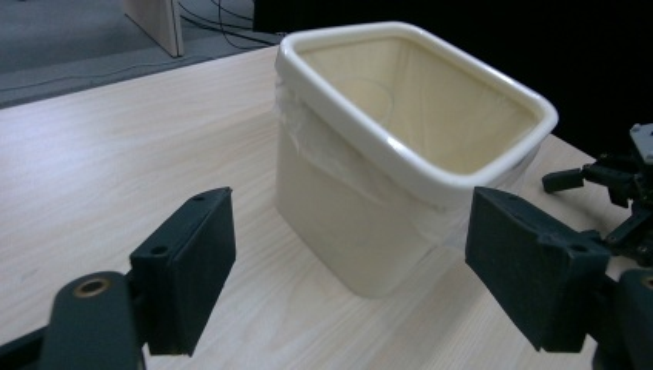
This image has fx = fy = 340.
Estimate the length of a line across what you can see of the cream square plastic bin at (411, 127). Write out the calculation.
Physical size ~ 21.1 cm
Opposite edges: (320, 256), (442, 40)
Size in the image = sqrt((442 - 320)**2 + (256 - 40)**2) = 248 px
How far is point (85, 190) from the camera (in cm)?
29.1
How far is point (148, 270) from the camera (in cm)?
6.5
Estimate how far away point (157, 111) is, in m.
0.381
